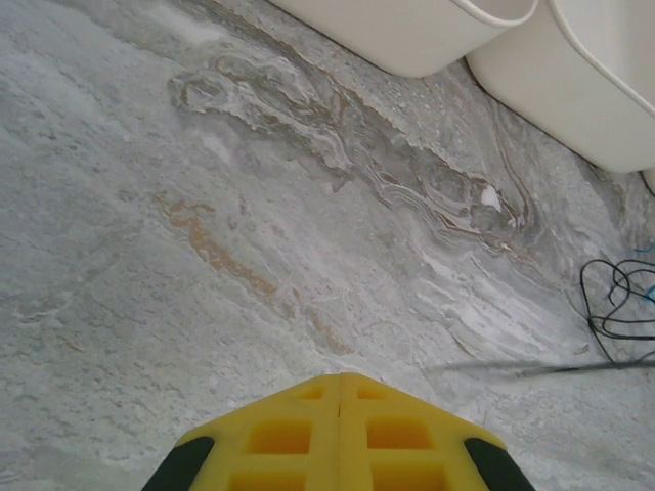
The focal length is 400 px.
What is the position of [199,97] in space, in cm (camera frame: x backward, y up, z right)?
(-19.7, 7.3, -6.6)

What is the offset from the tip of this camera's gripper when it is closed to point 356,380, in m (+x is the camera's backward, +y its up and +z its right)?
(0.007, 0.006, 0.004)

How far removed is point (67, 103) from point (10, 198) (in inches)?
1.81

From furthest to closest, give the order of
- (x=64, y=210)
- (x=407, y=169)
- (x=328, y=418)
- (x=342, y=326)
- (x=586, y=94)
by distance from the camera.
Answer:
(x=586, y=94), (x=407, y=169), (x=342, y=326), (x=64, y=210), (x=328, y=418)

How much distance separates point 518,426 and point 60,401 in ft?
0.871

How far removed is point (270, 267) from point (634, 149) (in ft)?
1.057

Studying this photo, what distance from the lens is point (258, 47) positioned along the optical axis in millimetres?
219

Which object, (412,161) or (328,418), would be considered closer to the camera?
(328,418)

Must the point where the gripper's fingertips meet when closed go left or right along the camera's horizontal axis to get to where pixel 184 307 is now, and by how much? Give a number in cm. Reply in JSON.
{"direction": "left", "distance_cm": 6.7}

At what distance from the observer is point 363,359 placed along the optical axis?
0.717ft

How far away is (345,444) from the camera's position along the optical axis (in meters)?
0.062

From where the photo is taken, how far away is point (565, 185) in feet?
1.150

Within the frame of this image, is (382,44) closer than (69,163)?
No

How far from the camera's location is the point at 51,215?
158mm

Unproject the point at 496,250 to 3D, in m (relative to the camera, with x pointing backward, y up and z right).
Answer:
(-0.289, -0.003, 0.119)

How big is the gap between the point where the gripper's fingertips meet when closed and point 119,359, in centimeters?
11.2

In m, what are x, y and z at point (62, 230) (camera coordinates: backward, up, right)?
(-0.159, 0.006, -0.108)

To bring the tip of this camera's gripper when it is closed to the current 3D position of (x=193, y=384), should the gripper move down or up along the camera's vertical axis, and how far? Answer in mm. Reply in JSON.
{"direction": "down", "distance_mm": 25}

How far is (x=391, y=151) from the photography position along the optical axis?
0.255m

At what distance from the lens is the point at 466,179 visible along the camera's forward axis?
28.6cm

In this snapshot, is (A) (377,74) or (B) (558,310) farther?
(B) (558,310)

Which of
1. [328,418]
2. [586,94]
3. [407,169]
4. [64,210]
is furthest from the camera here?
[586,94]

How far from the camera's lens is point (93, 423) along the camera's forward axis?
15.3 centimetres

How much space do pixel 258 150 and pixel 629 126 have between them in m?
0.284

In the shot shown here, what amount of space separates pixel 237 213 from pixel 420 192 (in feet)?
0.402

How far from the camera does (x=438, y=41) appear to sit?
0.720ft

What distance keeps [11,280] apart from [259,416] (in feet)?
0.436
